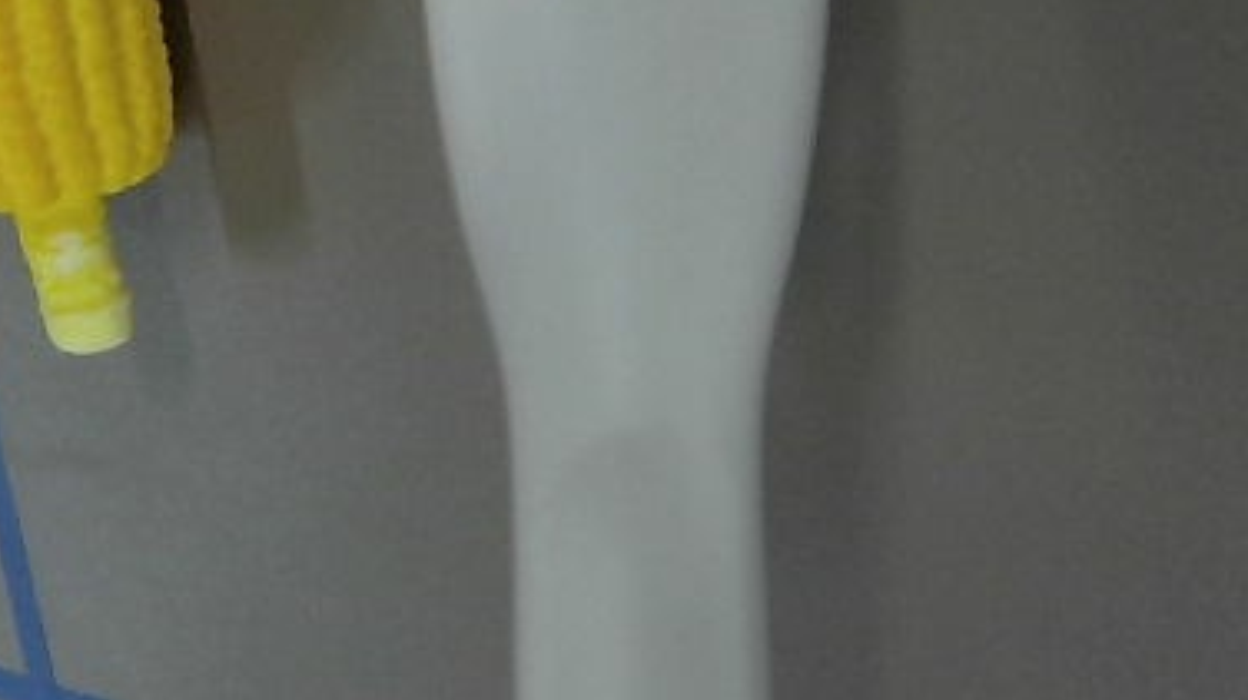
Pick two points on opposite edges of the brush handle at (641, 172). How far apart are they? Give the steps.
Real size ~ 2.8 cm
Edge pixels: (453, 172), (804, 172)
Apparent size = 804 - 453 = 351 px
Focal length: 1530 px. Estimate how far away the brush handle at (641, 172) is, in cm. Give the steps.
Depth = focal length * real size / apparent size = 1530 * 2.8 / 351 = 12.2 cm
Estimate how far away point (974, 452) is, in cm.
23.5
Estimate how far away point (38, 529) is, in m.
0.364
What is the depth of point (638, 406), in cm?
11.8
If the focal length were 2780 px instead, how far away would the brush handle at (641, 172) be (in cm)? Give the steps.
Depth = focal length * real size / apparent size = 2780 * 2.8 / 351 = 22.2 cm
